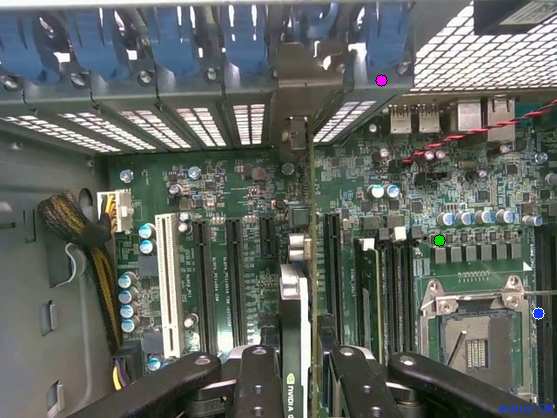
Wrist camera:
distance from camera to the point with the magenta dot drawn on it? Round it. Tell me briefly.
It's roughly 11 cm from the lens.
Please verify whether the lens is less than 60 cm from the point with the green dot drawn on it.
yes
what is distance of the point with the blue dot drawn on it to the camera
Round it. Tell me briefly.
It's 23 cm away.
